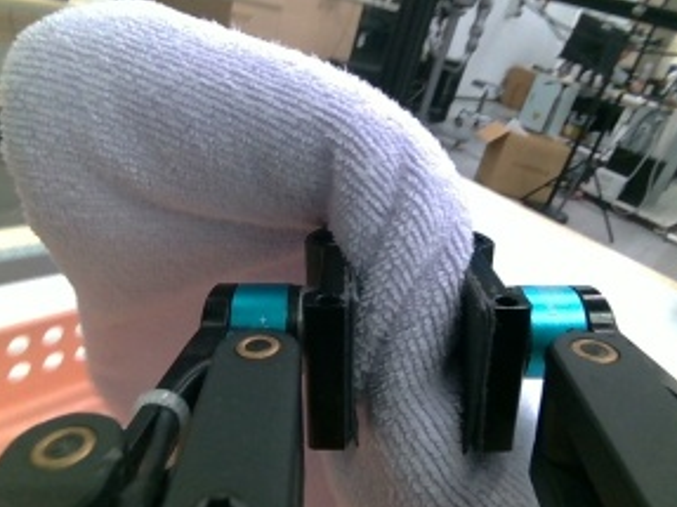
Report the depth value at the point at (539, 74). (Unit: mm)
4052mm
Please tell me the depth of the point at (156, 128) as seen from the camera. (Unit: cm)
9.1cm
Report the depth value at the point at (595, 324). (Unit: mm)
81mm
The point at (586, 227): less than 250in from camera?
yes
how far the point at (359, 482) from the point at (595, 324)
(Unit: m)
0.049m
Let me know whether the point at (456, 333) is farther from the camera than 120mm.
no
